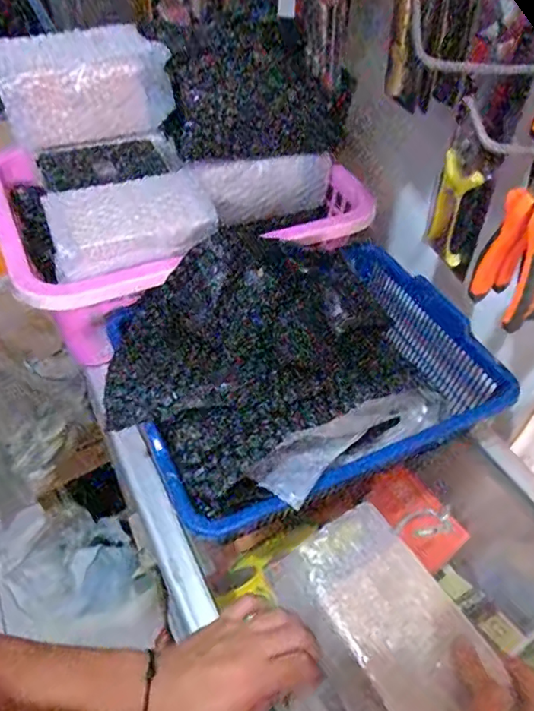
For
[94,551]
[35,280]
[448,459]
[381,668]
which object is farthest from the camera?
[94,551]

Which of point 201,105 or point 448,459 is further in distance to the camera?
point 448,459

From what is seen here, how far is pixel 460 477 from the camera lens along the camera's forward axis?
0.79 metres

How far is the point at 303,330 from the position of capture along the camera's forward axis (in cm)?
51.3

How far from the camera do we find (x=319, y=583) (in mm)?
387

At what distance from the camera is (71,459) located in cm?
97.3

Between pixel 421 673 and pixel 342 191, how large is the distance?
0.54 meters

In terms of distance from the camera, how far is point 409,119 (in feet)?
2.12

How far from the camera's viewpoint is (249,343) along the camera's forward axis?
496 mm

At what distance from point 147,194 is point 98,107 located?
15.2 cm

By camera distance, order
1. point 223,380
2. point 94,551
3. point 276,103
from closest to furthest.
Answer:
point 223,380 → point 276,103 → point 94,551

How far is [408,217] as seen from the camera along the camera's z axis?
70.2 centimetres

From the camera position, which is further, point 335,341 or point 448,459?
point 448,459

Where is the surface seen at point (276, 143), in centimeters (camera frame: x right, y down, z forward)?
(1.1, -24.7, 62.3)

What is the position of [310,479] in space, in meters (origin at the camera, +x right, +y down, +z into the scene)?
(0.034, 0.098, 0.421)

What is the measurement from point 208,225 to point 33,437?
0.58 metres

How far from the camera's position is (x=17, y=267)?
1.729 ft

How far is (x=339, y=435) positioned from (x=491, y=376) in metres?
0.17

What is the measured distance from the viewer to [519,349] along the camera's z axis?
0.62m

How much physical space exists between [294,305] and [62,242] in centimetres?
22.6

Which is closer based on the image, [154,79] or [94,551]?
[154,79]

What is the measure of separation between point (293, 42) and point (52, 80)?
25.3 centimetres

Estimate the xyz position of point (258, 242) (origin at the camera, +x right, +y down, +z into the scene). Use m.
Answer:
(-0.009, -0.117, 0.554)
